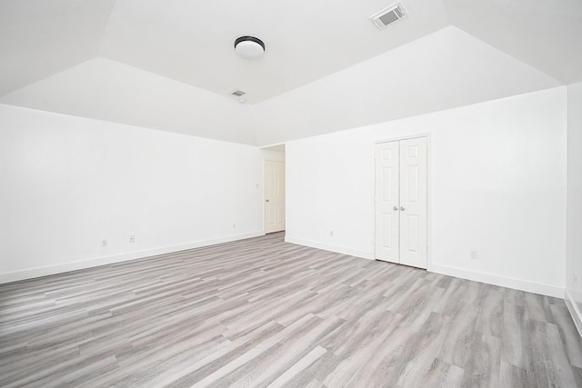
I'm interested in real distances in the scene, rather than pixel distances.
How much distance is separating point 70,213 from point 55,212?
172 millimetres

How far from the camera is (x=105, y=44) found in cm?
280

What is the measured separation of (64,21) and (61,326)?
2805 mm

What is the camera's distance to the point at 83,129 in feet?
13.0

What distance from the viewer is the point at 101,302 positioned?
271cm

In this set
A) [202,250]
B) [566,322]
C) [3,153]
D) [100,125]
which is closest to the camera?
[566,322]

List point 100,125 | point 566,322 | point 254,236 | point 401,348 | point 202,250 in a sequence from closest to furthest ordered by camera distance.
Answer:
1. point 401,348
2. point 566,322
3. point 100,125
4. point 202,250
5. point 254,236

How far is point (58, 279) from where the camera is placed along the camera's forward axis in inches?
135

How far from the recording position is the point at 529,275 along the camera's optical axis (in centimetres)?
293

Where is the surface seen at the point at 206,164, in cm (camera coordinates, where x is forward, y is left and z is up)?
(559, 204, 73)

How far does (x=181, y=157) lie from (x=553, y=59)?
19.0ft

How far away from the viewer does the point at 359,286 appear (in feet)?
10.2

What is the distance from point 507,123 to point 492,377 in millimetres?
3091

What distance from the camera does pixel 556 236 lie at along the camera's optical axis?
280cm

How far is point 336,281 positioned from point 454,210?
2091mm

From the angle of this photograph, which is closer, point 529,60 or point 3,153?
point 529,60

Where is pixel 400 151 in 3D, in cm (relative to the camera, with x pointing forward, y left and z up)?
(406, -193, 75)

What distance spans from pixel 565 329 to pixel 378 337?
1.76 metres

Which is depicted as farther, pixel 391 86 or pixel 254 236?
pixel 254 236

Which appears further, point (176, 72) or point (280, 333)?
point (176, 72)

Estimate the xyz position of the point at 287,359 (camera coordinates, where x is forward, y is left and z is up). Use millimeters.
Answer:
(1745, 24, -1256)

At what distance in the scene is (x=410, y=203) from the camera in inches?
155

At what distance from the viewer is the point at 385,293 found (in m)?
2.89
